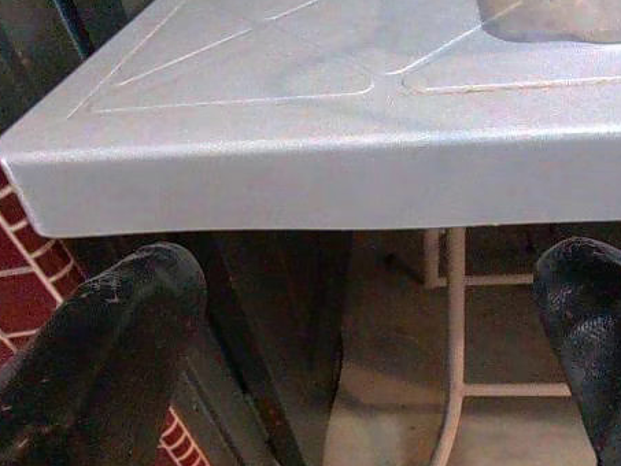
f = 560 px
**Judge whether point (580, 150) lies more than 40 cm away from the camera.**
no

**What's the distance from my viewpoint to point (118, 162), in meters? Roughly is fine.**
0.21 m

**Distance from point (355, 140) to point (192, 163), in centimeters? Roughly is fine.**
6 cm

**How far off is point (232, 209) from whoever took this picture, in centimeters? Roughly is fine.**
21 cm

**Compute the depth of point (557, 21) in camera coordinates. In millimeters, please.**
241 mm

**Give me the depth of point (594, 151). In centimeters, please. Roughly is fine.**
17 cm

